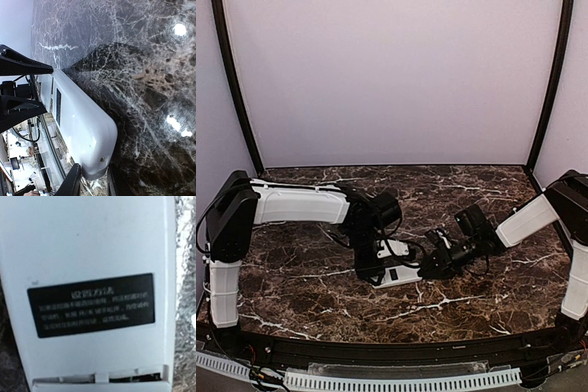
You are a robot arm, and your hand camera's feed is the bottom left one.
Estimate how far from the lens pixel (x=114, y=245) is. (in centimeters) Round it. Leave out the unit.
7
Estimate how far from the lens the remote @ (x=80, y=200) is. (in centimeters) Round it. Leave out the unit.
7
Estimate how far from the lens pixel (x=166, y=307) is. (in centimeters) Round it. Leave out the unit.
8
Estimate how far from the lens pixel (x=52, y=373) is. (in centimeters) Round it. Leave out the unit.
9
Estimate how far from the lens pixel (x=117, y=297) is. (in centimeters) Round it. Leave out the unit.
8
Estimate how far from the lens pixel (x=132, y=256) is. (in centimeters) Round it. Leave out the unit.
7
